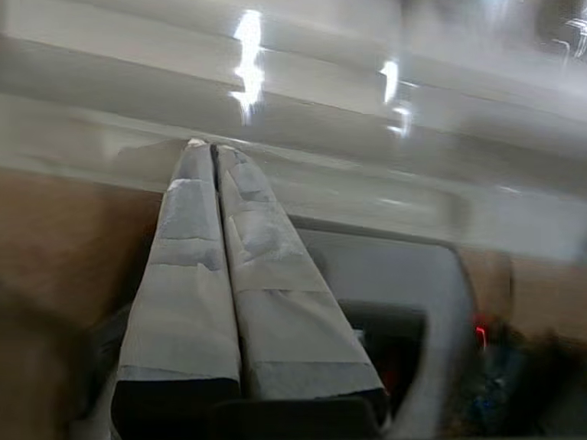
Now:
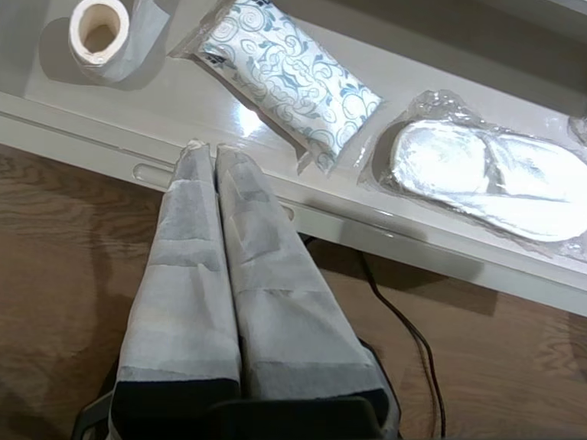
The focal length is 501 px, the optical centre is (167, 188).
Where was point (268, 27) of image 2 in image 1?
out of view
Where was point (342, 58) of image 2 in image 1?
out of view
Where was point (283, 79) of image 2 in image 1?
out of view
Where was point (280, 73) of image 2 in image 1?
out of view
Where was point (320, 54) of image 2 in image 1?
out of view
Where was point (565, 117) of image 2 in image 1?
out of view
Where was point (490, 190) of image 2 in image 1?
out of view
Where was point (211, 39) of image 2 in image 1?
out of view
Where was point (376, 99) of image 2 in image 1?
out of view
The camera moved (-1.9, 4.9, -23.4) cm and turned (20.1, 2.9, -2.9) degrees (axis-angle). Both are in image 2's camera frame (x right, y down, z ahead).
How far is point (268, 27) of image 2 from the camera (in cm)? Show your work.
Match in image 1: out of view, so can't triangulate
Depth by eye ≈ 51.4 cm
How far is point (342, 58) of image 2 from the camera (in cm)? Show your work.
Match in image 1: out of view, so can't triangulate
Depth by eye ≈ 57.8 cm
